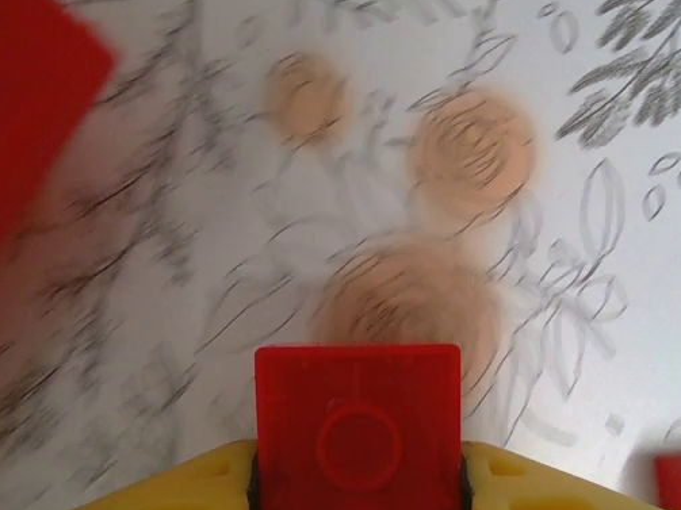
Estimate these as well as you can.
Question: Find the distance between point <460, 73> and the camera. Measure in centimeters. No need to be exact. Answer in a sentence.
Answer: Point <460, 73> lies at roughly 12 centimeters from the camera.

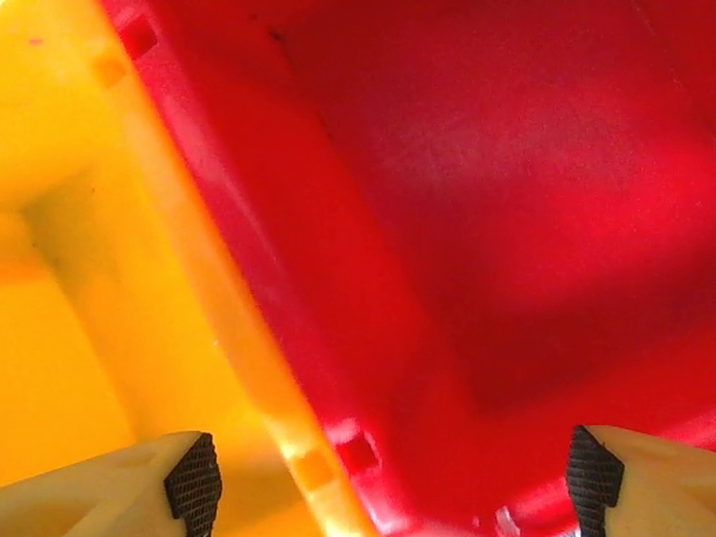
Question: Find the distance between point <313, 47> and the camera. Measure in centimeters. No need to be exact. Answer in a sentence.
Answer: Point <313, 47> lies at roughly 17 centimeters from the camera.

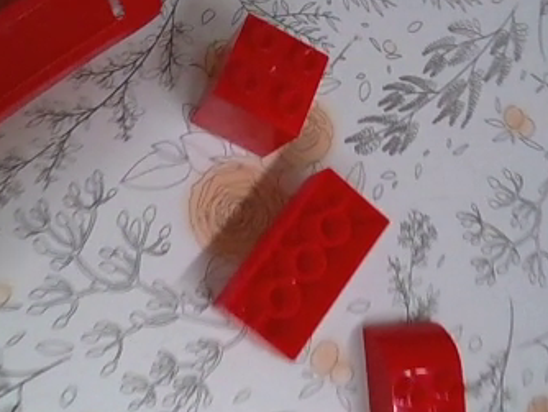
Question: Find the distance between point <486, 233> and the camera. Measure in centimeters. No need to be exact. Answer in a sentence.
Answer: Point <486, 233> lies at roughly 28 centimeters from the camera.

